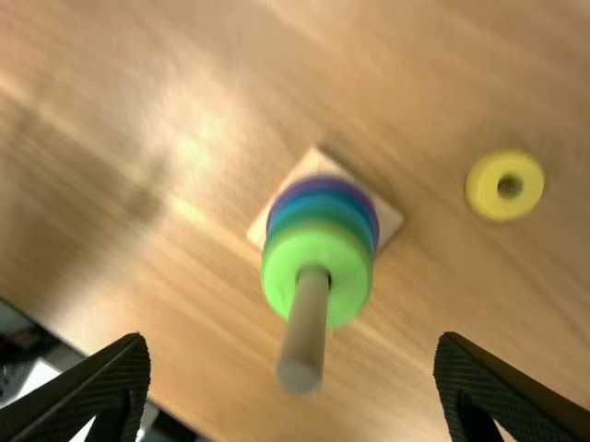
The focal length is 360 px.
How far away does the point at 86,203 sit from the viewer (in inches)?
11.82

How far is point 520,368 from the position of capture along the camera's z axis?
28.9cm

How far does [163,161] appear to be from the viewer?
0.284 m

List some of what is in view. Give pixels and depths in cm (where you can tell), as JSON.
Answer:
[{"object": "peg", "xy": [306, 326], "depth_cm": 12.1}, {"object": "yellow ring", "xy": [484, 187]}]

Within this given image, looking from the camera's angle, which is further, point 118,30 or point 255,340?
point 255,340

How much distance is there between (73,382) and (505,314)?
0.304 meters

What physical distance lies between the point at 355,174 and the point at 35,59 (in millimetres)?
264

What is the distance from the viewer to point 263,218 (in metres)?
0.264

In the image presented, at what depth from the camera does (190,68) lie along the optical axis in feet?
0.869

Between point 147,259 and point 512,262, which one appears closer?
point 512,262

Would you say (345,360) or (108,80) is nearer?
(108,80)

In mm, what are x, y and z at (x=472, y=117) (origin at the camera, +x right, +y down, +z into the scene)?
(129, -74, 249)

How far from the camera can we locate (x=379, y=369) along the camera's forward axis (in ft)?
1.000

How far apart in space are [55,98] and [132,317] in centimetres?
19.4

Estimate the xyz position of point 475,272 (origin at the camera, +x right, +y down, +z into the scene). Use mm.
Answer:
(144, 38, 275)

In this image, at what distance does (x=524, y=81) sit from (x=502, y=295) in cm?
15.7

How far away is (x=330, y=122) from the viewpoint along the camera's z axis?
10.32 inches

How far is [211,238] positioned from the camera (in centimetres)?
29.5
